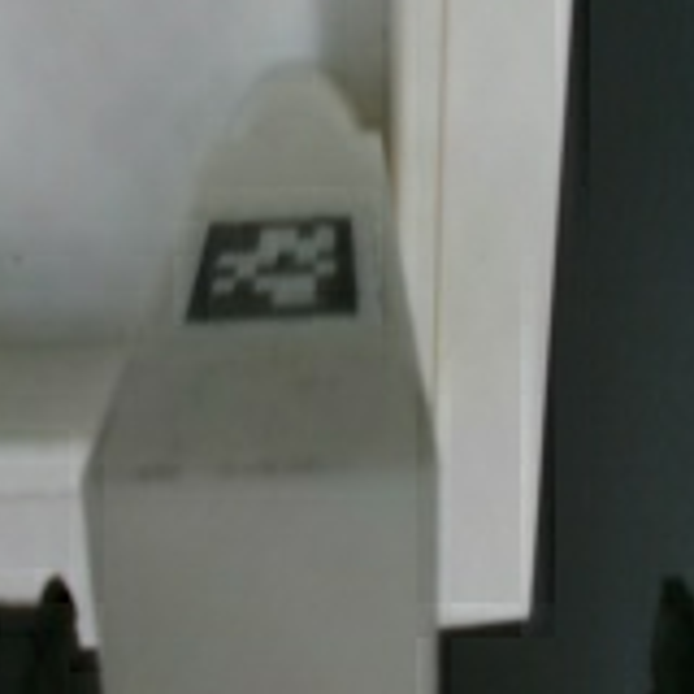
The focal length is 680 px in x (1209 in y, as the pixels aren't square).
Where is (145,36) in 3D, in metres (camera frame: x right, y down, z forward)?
(-0.042, -0.036, 0.139)

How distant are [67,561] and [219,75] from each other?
2.50 inches

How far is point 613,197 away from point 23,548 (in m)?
0.13

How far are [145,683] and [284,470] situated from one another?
0.059ft

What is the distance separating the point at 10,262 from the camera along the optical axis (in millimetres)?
148

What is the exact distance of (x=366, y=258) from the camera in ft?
0.29

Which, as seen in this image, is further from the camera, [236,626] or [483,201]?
[483,201]

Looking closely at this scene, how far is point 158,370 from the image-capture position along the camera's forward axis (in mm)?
72

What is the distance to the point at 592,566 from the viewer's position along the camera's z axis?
0.578 ft

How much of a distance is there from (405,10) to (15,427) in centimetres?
8.9

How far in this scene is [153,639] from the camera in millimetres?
64

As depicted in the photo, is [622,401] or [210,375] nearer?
[210,375]

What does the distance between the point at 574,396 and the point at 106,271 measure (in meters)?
0.11

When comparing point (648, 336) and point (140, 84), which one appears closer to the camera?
point (140, 84)

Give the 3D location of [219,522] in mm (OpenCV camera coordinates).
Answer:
(-12, 9, 62)

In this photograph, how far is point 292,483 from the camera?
0.202 feet

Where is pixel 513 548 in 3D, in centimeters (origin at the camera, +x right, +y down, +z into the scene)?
(3.4, 2.3, 14.3)

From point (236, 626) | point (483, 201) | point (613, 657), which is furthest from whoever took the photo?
point (613, 657)

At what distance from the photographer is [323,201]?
0.10 metres

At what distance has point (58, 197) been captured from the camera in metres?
0.15

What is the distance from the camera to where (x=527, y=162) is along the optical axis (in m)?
0.12

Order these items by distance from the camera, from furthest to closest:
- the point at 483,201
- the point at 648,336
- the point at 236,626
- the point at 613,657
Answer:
1. the point at 613,657
2. the point at 648,336
3. the point at 483,201
4. the point at 236,626

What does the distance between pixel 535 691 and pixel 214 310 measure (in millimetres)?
133
